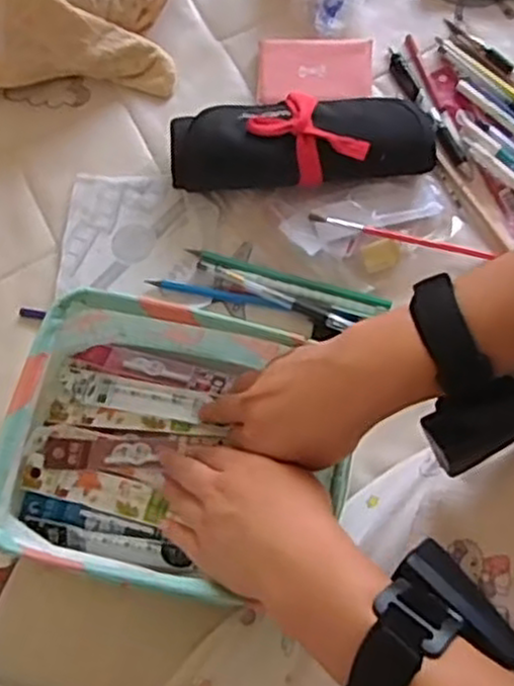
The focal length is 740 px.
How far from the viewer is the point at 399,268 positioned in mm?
594

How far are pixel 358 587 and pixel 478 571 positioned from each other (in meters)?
0.092

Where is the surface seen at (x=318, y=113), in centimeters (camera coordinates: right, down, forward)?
(5.0, -18.6, 58.6)

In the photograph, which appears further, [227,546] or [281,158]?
[281,158]

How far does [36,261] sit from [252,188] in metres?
0.185

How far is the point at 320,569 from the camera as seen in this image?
1.193 feet

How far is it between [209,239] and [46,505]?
0.775 ft

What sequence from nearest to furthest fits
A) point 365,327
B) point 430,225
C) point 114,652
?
point 365,327, point 114,652, point 430,225

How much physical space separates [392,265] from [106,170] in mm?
257

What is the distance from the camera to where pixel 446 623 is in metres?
0.346

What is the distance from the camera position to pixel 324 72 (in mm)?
633

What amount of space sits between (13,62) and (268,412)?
1.274 ft

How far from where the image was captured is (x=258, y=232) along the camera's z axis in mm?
604

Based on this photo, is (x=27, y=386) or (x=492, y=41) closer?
(x=27, y=386)

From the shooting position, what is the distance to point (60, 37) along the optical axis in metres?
0.599

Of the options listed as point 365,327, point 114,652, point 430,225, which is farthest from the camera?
point 430,225

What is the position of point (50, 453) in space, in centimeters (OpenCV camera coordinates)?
(-14.6, 7.6, 54.1)

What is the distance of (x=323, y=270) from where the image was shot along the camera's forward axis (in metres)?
0.591

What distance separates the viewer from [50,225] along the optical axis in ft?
2.041

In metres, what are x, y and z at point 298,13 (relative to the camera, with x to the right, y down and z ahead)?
(0.039, -0.304, 0.660)

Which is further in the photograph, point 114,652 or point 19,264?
point 19,264

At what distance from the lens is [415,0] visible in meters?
0.669

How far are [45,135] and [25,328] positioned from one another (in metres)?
0.174
